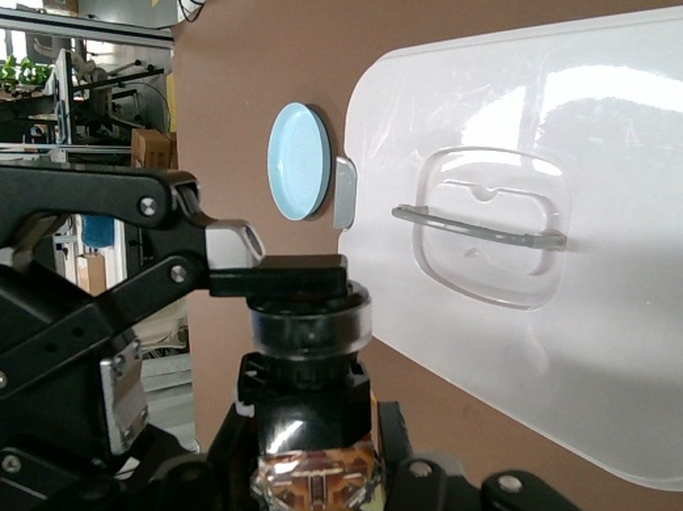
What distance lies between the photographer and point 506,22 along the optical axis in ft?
1.562

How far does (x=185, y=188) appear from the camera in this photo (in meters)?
0.182

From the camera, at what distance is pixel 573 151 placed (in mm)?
272

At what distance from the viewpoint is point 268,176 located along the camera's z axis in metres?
0.941

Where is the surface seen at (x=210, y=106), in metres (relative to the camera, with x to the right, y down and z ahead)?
(-0.302, -0.344, 1.164)

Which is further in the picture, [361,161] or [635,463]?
[361,161]

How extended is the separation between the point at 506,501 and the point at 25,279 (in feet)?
0.596

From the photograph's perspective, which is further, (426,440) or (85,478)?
(426,440)

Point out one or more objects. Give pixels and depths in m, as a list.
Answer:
- orange switch [317, 482]: 0.140 m

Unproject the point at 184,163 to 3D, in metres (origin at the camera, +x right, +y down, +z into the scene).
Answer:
(-0.423, -0.249, 1.363)

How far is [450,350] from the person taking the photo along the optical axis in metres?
0.365

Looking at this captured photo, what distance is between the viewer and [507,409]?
328mm

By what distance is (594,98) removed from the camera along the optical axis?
0.846ft

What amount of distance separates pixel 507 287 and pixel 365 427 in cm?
20.5

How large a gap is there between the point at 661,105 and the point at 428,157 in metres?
0.160

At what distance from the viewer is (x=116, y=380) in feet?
0.643

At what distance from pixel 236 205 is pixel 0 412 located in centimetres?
90.6

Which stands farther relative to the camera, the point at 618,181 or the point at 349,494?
the point at 618,181
